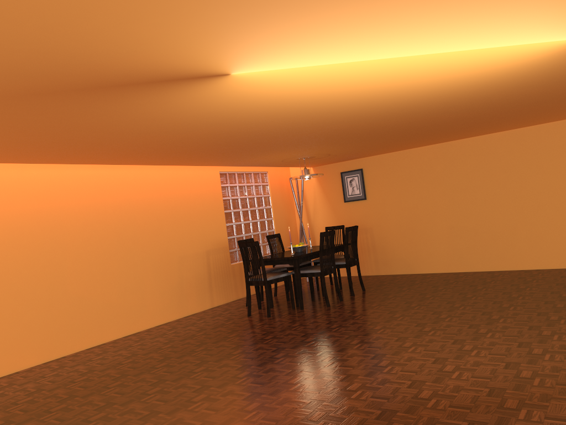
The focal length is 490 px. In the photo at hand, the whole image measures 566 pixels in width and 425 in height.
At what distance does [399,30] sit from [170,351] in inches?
128

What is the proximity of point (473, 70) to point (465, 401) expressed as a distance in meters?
1.79

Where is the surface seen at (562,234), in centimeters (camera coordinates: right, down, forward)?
(327, 26, 573)

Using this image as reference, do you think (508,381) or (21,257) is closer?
(508,381)

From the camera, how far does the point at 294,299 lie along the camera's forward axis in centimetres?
600

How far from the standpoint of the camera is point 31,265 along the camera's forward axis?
4.36 m

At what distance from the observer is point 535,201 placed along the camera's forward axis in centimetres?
587

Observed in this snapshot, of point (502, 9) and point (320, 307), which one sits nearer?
point (502, 9)

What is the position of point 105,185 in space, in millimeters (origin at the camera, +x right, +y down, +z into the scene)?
(-1835, -277, 5062)

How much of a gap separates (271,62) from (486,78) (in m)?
1.58

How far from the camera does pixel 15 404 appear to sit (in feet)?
10.8

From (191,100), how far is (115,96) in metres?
0.42

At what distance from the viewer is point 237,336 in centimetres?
442

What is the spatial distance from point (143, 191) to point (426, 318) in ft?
10.7

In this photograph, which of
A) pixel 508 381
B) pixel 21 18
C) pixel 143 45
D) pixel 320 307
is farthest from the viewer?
pixel 320 307

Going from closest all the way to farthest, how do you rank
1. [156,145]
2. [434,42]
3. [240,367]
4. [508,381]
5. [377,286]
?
1. [434,42]
2. [508,381]
3. [240,367]
4. [156,145]
5. [377,286]

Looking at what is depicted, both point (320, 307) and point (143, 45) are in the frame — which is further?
point (320, 307)

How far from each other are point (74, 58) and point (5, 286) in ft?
10.0

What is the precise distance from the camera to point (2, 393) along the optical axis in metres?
3.58

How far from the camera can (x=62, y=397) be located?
3325mm

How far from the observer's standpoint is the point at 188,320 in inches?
217

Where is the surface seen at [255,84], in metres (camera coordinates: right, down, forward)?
(-0.14, -0.65, 2.52)

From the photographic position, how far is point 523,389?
8.16 feet
